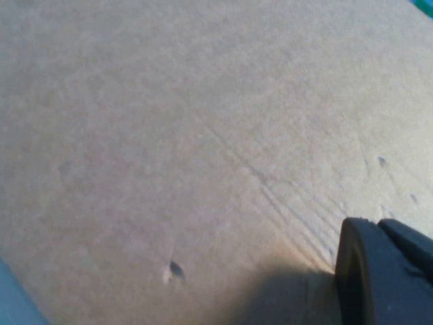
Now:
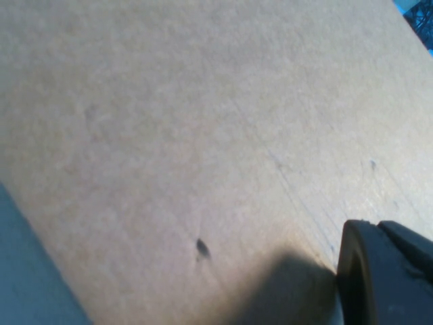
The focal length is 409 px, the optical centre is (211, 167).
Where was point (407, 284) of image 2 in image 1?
on the gripper
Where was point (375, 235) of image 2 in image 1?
on the gripper
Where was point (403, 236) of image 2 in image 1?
on the gripper
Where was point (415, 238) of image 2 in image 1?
on the gripper
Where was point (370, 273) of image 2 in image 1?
on the gripper
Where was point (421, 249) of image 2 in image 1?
on the gripper
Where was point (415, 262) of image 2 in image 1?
on the gripper
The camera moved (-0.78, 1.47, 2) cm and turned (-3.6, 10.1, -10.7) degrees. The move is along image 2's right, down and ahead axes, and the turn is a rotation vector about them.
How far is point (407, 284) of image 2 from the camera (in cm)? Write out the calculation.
In image 1: it moves with the camera, so can't triangulate
Estimated depth ≈ 8.1 cm
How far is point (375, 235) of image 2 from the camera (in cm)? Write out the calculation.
In image 1: it moves with the camera, so can't triangulate
Estimated depth ≈ 10.3 cm
